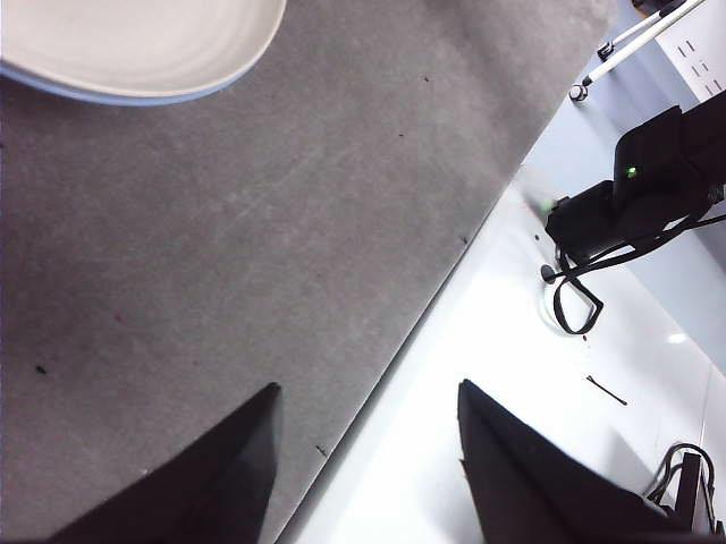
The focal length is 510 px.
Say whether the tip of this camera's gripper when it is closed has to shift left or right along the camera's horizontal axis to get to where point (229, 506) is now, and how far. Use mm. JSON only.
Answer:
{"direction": "left", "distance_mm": 25}

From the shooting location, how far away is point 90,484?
9.74 inches

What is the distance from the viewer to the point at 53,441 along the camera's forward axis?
0.804ft

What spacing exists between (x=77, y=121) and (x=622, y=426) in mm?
499

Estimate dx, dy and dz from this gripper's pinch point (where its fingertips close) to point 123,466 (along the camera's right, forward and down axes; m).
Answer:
(-0.124, 0.134, 0.067)

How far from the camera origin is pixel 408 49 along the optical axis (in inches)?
19.17

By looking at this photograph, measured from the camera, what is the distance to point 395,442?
347 mm

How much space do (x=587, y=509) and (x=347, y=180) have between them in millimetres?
344

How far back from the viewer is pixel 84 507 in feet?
0.799

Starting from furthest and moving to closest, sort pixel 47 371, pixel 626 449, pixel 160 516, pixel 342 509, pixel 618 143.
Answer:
pixel 626 449 → pixel 618 143 → pixel 342 509 → pixel 47 371 → pixel 160 516

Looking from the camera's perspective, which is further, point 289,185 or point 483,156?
point 483,156

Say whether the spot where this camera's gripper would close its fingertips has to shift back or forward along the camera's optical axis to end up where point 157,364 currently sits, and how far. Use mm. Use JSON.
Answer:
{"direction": "forward", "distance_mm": 158}

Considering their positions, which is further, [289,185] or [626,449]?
[626,449]

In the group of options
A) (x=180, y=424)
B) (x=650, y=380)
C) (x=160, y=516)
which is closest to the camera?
(x=160, y=516)

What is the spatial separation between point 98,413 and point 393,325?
0.195 m

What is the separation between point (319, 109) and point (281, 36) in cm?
6.4

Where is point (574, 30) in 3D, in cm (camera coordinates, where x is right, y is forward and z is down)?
(27.0, 68.9, -32.3)

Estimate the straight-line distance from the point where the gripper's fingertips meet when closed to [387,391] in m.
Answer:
0.240

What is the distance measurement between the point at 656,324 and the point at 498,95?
0.997 ft

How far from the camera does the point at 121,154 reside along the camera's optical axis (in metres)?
0.305

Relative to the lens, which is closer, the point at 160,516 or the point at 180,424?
the point at 160,516

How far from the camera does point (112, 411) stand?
26.2 cm

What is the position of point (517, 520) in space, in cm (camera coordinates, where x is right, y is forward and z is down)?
(2.4, 8.4, 4.0)

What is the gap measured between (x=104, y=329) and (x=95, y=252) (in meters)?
0.043

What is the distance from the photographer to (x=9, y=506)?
228 mm

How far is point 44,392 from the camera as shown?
0.817ft

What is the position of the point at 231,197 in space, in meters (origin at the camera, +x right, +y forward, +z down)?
(-0.091, 0.337, -0.049)
